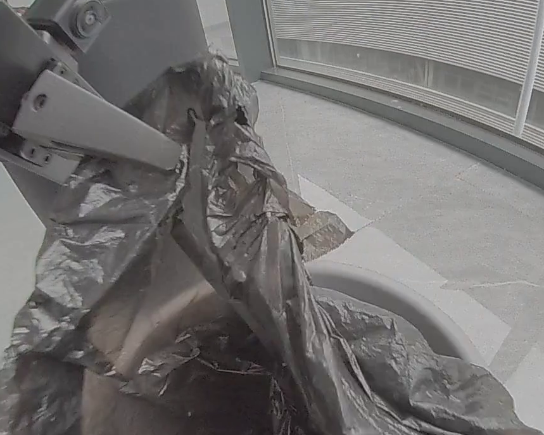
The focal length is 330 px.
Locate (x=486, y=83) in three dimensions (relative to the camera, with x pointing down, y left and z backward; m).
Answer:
(-0.354, -0.509, -0.696)

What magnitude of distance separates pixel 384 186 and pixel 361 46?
605 mm

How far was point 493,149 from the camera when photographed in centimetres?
67.9

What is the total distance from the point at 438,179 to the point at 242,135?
672mm

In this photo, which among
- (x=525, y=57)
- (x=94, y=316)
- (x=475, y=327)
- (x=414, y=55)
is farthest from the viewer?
(x=414, y=55)

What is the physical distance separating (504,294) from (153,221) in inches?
19.60

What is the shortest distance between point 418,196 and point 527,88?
0.377 m

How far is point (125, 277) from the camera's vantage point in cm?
12.3

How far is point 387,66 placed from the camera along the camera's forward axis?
96.4cm

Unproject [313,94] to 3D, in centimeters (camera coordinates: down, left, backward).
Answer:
(-47.9, -14.9, -126.0)

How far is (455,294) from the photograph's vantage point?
43.2 cm

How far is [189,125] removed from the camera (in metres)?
0.124

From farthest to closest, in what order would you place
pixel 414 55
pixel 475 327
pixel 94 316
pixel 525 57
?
1. pixel 414 55
2. pixel 525 57
3. pixel 475 327
4. pixel 94 316

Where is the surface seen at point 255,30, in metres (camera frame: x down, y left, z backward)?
(-0.846, 0.091, -1.433)

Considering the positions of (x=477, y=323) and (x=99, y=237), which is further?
(x=477, y=323)

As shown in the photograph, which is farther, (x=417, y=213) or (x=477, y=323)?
(x=417, y=213)

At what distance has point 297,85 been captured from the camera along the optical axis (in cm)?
132.4

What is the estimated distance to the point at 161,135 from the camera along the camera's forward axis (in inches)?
4.78

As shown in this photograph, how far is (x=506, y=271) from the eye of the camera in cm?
43.9

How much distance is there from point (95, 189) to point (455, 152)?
2.763ft

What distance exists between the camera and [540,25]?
1.670ft

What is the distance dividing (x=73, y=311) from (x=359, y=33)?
45.50 inches
